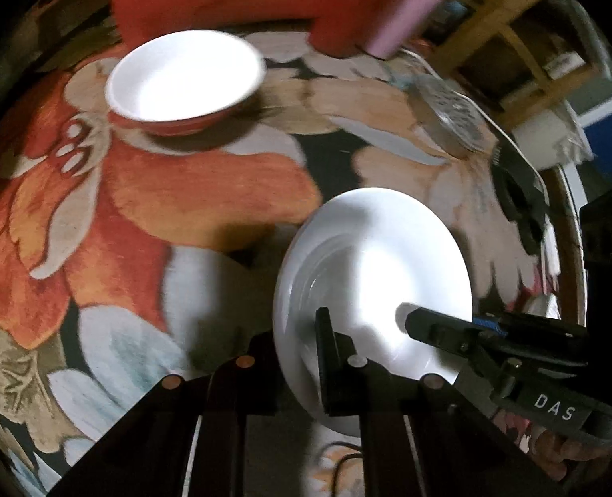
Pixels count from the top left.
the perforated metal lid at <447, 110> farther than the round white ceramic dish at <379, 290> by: 100 millimetres
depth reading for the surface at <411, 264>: 136 millimetres
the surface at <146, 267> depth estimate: 131 millimetres
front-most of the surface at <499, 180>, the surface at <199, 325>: the surface at <199, 325>
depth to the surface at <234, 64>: 143 millimetres
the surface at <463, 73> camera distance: 434 millimetres
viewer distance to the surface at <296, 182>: 181 millimetres
